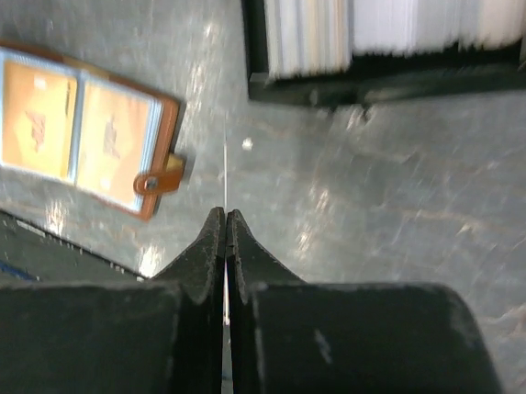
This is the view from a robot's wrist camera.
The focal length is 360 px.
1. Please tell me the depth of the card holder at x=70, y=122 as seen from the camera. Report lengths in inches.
10.9
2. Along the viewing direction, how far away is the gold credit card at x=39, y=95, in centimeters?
27.1
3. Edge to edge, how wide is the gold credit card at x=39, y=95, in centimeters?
5.5
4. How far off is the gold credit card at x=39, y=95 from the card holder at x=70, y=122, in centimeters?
2.9
